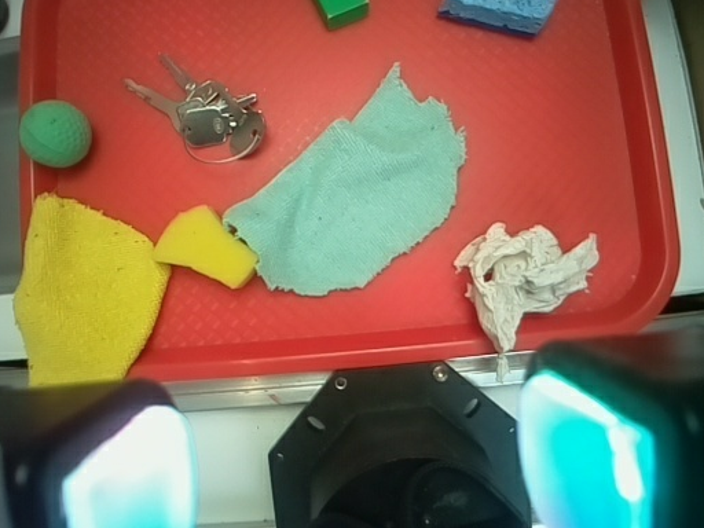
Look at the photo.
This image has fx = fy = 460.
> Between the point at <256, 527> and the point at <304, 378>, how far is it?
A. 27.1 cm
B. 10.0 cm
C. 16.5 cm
B.
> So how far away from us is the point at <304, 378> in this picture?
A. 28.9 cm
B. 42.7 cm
A.
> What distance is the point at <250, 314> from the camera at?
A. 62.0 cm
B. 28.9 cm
B.
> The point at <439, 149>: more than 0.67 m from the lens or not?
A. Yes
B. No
B.
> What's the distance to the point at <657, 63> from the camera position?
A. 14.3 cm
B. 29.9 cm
B.
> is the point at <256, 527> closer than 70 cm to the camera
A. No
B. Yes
B.
